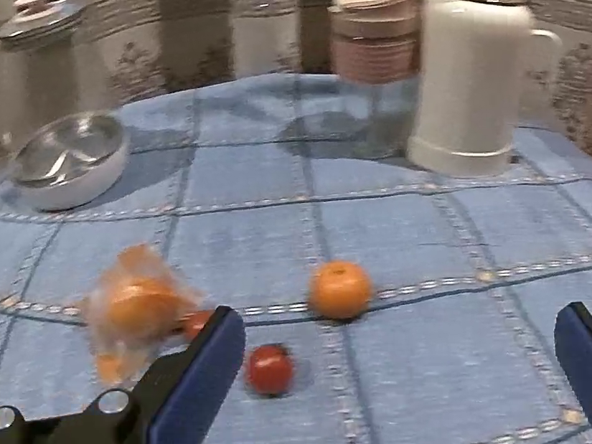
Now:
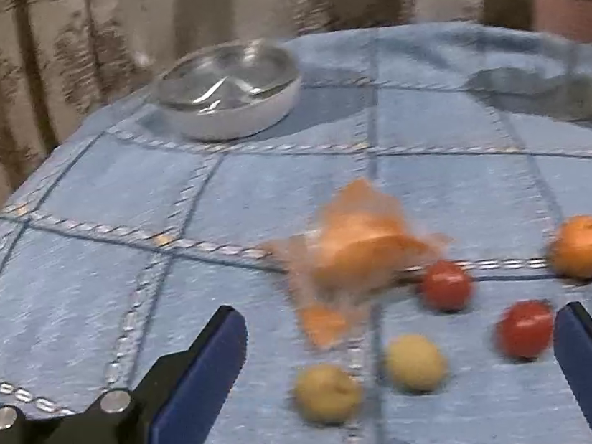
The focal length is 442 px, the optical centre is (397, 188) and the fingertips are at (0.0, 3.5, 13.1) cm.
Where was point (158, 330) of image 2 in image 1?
[3, 376]
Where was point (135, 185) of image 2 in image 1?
out of view
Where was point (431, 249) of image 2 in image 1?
[187, 302]
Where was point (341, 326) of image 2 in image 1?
[121, 369]
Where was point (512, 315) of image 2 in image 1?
[254, 357]
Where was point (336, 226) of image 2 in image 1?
[113, 287]
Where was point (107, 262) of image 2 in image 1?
out of view
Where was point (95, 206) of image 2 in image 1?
out of view
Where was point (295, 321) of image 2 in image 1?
[94, 366]
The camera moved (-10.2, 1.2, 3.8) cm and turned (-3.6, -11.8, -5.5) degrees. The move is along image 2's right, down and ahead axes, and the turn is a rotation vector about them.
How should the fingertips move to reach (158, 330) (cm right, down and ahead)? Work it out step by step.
In image 1: (3, 376)
Lens distortion: too large to triangulate
Depth: about 20.5 cm
Right of the camera: about -13.0 cm
Down from the camera: about 7.7 cm
Offset = (right, down, depth) - fingertips = (-13.0, 7.7, 20.5) - (0.0, 3.5, 13.1) = (-13.0, 4.2, 7.4) cm
Is that point where the fingertips would close? no
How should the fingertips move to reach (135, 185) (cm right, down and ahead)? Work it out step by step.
In image 1: out of view, so can't triangulate
Depth: about 29.9 cm
Right of the camera: about -20.3 cm
Down from the camera: about -0.3 cm
Offset = (right, down, depth) - fingertips = (-20.3, -0.3, 29.9) - (0.0, 3.5, 13.1) = (-20.3, -3.8, 16.8) cm
Is that point where the fingertips would close? no
